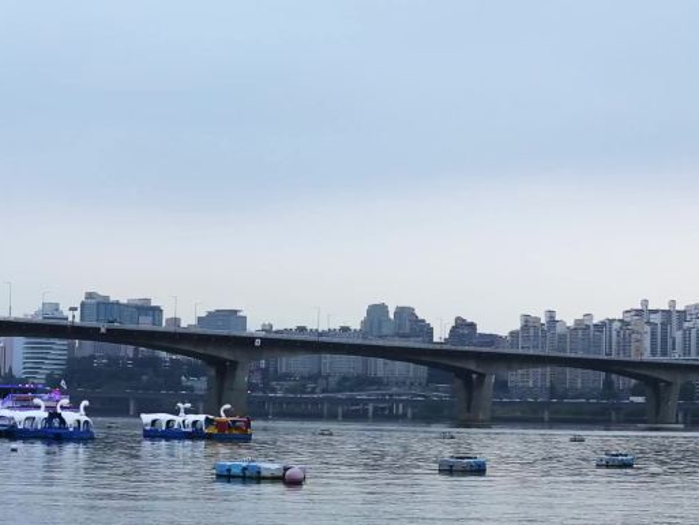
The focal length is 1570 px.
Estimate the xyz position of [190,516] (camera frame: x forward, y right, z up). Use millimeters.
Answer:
(66220, -6725, -10698)

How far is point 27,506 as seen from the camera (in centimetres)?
6803

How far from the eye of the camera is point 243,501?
7396 cm

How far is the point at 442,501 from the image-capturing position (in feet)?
254

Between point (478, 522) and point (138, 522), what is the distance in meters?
14.5

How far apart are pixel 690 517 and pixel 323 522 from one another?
18.1 meters

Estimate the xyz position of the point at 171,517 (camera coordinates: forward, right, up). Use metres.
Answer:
(65.45, -7.44, -10.63)

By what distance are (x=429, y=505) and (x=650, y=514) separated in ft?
33.6

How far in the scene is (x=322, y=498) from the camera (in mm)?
76991

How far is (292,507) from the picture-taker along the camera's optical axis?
2813 inches

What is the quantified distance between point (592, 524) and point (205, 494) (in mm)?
19969

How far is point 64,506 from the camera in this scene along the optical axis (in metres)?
68.4

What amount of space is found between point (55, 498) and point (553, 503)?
24.4m

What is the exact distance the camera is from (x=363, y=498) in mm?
77919

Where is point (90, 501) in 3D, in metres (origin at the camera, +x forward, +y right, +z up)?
(71.52, -11.82, -10.89)

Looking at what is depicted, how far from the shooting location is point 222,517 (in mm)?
66069

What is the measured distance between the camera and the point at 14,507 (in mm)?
67329
